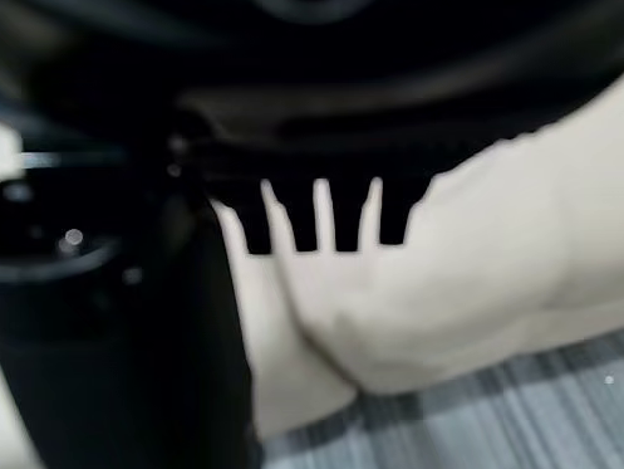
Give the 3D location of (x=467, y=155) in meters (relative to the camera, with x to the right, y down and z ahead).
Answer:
(0.029, -0.015, 0.070)

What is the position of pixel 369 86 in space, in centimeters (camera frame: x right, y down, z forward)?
(0.8, -2.0, 5.2)

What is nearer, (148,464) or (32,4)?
(32,4)

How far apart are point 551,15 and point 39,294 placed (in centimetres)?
7.6

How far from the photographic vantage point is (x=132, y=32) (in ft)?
0.157

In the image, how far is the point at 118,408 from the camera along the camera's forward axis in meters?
0.064

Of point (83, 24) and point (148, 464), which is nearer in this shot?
point (83, 24)

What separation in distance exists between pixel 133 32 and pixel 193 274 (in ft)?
0.125

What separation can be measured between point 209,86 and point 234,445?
76 mm

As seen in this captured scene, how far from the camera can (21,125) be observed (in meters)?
0.059

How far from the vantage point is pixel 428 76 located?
51 mm

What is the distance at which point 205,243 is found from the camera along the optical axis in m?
0.073

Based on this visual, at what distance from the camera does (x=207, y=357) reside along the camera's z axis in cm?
7.5

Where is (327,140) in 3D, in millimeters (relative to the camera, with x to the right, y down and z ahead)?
(3, -16, 64)

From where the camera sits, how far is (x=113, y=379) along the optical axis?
0.062 meters

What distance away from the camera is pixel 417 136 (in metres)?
0.063

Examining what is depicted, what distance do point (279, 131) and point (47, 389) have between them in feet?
0.178

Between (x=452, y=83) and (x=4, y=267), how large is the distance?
0.067 meters

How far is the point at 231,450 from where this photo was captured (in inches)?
3.38

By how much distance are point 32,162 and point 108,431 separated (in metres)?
0.045
